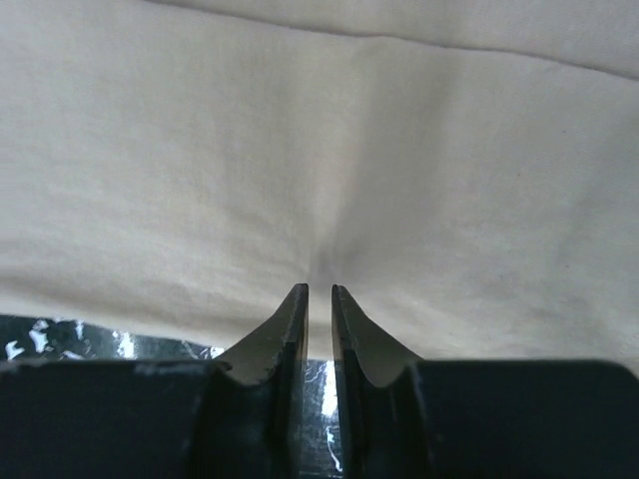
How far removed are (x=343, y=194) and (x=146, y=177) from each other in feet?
0.231

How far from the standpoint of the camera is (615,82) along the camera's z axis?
0.116m

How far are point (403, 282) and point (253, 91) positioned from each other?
89 millimetres

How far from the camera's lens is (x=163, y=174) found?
13.8cm

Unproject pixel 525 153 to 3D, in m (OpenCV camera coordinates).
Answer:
(0.067, -0.030, 0.128)

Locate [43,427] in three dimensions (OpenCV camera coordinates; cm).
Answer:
(-2.3, 1.5, 3.1)

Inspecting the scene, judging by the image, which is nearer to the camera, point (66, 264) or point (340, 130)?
point (340, 130)

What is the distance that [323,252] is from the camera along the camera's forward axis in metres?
0.149

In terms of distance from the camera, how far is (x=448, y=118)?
0.405 feet

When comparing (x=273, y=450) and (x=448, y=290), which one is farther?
(x=448, y=290)

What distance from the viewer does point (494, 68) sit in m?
0.116

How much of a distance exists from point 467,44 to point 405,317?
102 millimetres

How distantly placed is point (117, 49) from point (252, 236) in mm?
73

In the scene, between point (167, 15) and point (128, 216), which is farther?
point (128, 216)

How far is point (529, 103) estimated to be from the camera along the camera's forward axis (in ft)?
0.396

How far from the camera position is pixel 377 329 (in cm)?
10.0

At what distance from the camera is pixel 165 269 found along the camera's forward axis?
0.516ft

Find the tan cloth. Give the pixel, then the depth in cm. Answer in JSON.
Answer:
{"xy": [299, 151], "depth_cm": 13.2}
